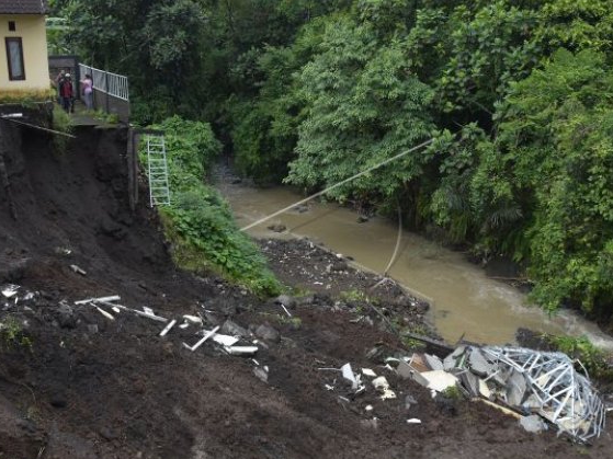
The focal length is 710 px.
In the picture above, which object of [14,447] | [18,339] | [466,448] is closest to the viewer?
[14,447]

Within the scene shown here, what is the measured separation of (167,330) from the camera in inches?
463

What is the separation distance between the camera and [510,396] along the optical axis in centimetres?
1277

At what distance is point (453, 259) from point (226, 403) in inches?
567

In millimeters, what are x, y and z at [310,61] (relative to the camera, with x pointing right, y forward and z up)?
(172, 27088, 6381)

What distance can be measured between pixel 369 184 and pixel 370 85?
10.2 ft

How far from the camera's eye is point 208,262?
1760 cm

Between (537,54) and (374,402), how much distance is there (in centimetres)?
1318

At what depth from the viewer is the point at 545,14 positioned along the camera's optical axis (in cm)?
2102

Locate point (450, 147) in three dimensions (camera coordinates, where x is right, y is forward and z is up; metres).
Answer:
(4.37, 21.47, 2.50)

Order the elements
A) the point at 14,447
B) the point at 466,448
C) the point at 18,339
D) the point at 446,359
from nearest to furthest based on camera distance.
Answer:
the point at 14,447, the point at 18,339, the point at 466,448, the point at 446,359

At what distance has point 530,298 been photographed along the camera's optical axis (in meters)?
18.1

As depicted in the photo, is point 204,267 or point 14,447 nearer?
point 14,447

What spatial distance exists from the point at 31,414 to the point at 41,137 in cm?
911

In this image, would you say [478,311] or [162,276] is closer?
[162,276]

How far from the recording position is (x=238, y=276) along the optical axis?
1774 cm

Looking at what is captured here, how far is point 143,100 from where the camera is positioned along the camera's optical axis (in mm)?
30537

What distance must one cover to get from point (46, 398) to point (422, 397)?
6.42 m

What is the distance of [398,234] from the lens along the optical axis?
25.6 meters

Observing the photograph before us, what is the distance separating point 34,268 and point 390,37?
16493 mm

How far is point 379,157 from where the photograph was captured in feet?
73.3

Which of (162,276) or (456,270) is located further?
(456,270)

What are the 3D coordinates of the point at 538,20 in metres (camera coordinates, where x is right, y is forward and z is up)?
(7.00, 21.18, 6.31)
